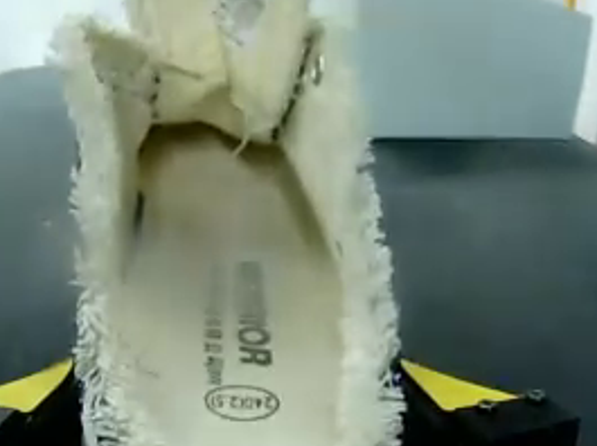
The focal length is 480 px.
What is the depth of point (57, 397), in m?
0.09
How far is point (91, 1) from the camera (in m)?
1.35
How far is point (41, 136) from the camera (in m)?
0.35
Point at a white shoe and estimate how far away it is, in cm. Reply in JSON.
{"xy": [235, 305], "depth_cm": 13.4}
